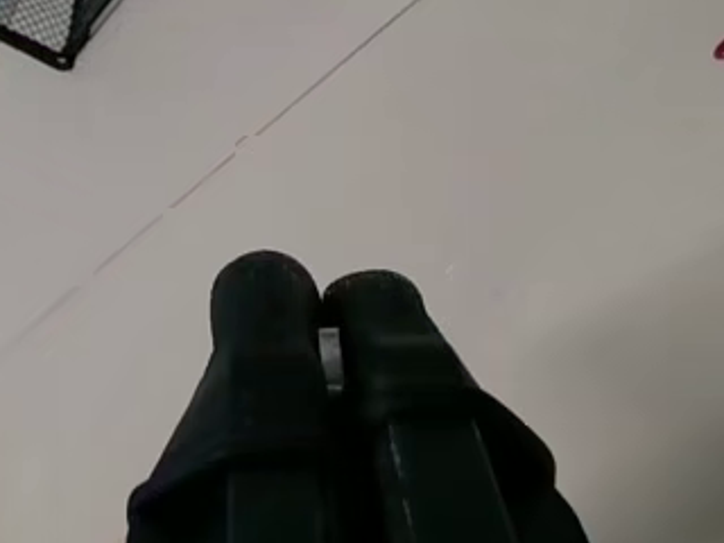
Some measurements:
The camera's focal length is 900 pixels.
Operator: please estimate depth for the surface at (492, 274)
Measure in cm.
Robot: Around 18 cm.
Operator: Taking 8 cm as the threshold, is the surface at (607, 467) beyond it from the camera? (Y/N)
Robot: Y.
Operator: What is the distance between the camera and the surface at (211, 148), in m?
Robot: Around 0.28 m.
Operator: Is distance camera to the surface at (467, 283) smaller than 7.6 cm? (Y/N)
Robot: N.
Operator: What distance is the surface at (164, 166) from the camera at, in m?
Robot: Around 0.30 m.
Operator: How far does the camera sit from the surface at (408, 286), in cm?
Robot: Around 10 cm.
